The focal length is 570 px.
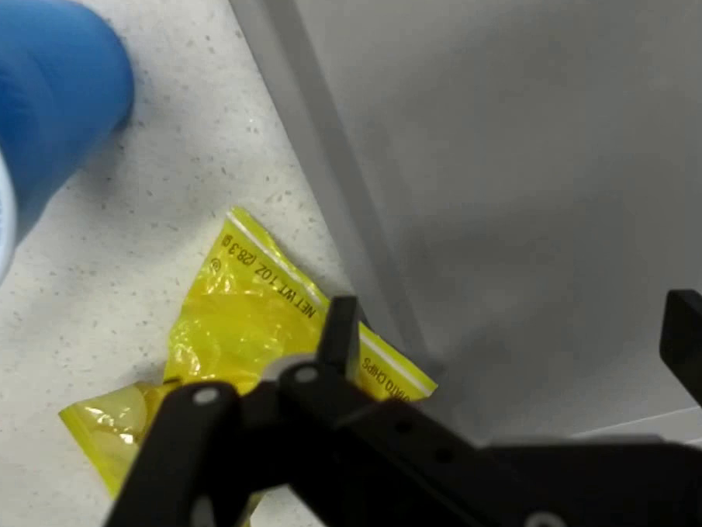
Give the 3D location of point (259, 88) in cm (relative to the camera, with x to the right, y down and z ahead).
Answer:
(-3.8, -7.4, 24.3)

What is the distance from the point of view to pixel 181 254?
0.285 metres

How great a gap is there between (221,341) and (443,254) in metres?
0.109

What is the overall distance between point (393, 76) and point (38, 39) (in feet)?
0.407

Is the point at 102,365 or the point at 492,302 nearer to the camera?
the point at 492,302

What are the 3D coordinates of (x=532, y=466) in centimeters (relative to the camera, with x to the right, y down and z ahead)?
(2.9, 3.2, 8.7)

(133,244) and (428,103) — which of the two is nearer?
(428,103)

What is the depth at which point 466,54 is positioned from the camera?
225 mm

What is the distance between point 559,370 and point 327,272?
0.444ft

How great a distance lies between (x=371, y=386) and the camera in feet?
0.881

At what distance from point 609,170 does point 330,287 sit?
0.143m

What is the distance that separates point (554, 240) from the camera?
26.1 cm

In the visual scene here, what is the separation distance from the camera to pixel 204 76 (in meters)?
0.243

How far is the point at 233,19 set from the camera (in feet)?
0.755

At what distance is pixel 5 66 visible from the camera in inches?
6.16

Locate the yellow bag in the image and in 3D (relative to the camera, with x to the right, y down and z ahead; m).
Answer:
[241,325], at (-0.048, 0.027, 0.257)

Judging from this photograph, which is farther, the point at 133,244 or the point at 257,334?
the point at 133,244

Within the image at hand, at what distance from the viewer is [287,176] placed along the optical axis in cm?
26.1
